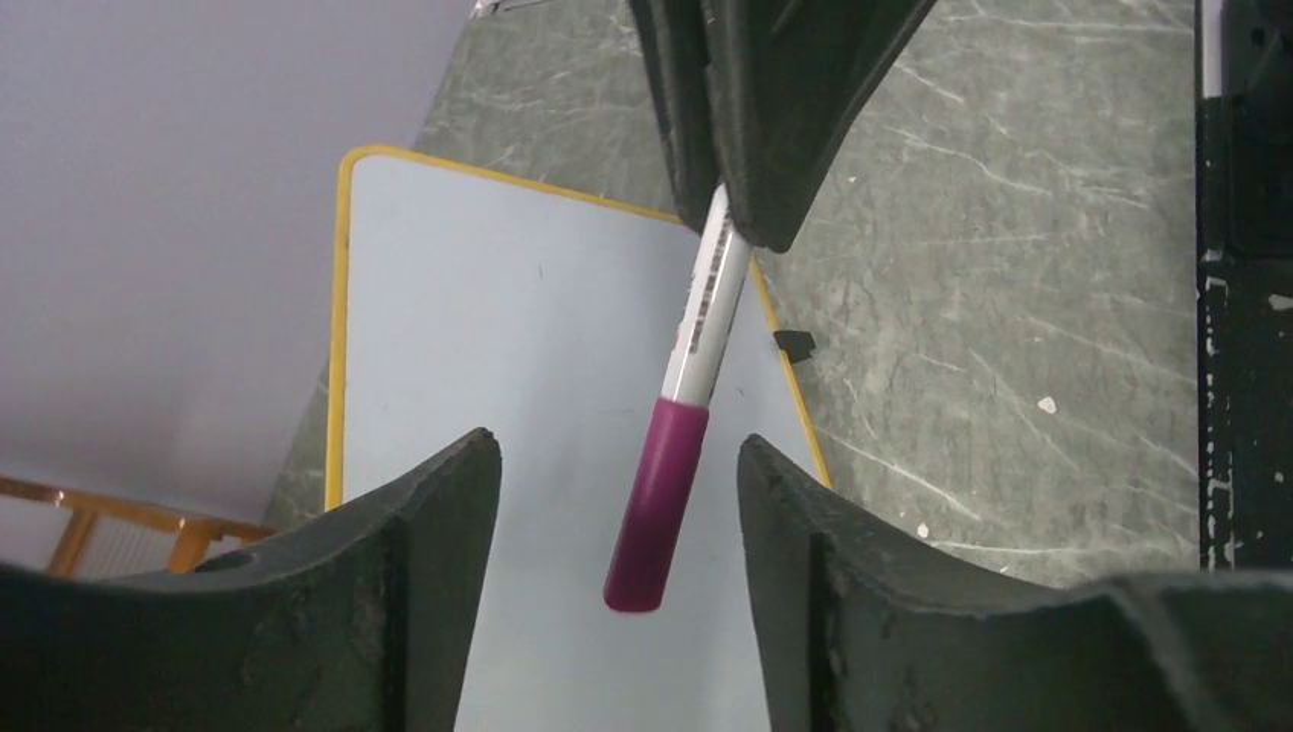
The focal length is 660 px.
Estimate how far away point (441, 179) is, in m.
0.367
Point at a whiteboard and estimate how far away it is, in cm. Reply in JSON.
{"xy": [514, 285], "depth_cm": 35.3}
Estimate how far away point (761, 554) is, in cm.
11.6
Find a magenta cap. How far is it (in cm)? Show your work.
Location: (676, 433)
Endpoints: (628, 611), (683, 405)
Apparent size = √((683 - 628)² + (611 - 405)²) = 213 px
Actual size ≈ 4.1 cm
Depth = focal length × actual size / apparent size = 660 × 4.1 / 213 = 12.7 cm
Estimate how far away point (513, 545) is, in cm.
28.0
